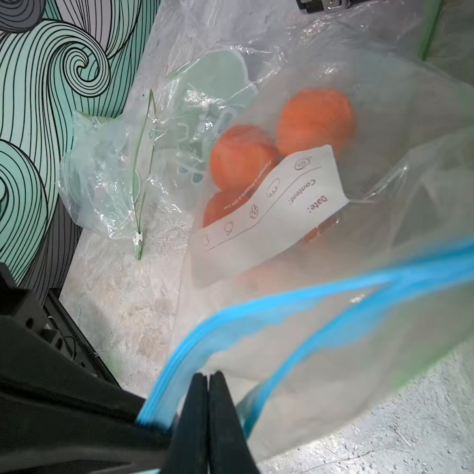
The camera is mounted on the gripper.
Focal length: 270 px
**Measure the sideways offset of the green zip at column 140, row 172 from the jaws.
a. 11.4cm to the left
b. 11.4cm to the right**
a.

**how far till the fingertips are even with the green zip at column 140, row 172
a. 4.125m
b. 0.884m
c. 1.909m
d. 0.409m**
d.

